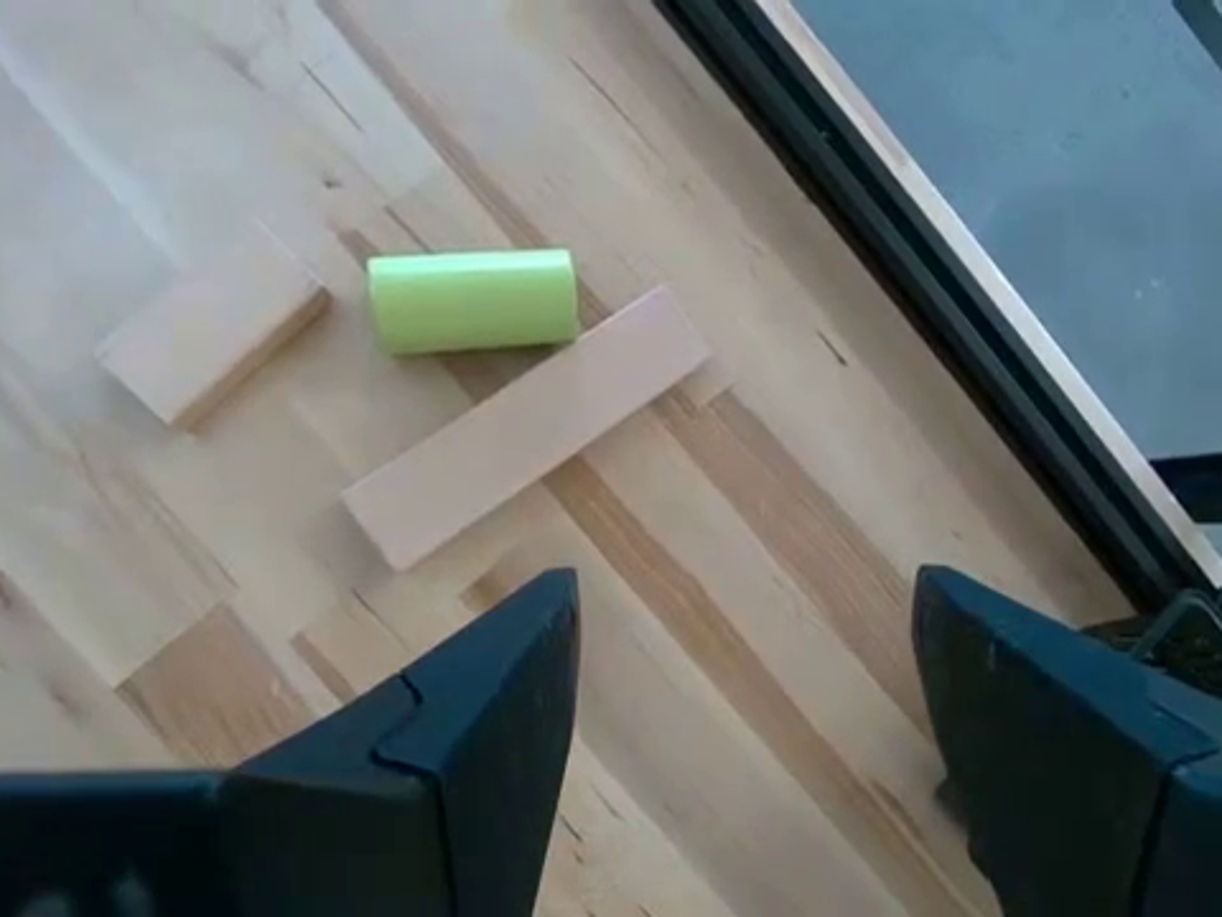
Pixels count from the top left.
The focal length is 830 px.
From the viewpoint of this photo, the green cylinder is 246 millimeters away.
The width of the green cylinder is 28 millimeters.
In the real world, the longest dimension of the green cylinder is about 60 millimeters.
